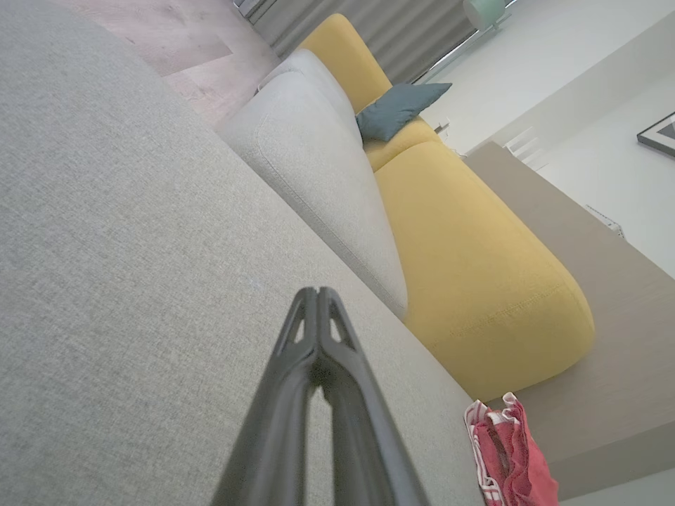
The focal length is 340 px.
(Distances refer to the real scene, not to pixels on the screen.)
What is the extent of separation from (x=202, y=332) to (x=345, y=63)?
9.320 feet

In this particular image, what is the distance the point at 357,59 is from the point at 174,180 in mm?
2733

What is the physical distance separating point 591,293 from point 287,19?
133.20 inches

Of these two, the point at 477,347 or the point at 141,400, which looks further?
the point at 477,347

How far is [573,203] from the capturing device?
125.4 cm

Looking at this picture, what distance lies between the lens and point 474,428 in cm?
51.1

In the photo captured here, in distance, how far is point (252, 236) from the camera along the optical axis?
1.052 feet

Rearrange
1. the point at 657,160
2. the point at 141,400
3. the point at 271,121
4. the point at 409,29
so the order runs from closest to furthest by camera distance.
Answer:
1. the point at 141,400
2. the point at 271,121
3. the point at 657,160
4. the point at 409,29

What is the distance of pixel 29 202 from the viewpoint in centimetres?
16.6

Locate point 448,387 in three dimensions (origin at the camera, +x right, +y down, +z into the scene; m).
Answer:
(0.182, 0.221, 0.563)

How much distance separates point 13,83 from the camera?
0.660 ft

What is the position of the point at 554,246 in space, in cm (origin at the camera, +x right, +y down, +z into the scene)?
(72.2, -2.1, 118.1)

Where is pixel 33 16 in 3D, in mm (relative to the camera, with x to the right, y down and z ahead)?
(-251, -197, 262)

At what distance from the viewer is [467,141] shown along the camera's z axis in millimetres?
2012

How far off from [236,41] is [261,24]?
108.8 centimetres

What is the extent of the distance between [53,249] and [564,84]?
2.22 m

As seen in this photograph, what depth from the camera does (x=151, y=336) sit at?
181 millimetres

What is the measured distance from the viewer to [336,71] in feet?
8.71

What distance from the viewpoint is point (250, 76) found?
7.029ft

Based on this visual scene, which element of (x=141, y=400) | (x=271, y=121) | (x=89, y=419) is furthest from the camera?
(x=271, y=121)

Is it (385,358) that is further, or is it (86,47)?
(385,358)

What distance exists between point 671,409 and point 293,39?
3668 mm

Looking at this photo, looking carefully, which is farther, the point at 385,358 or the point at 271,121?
the point at 271,121
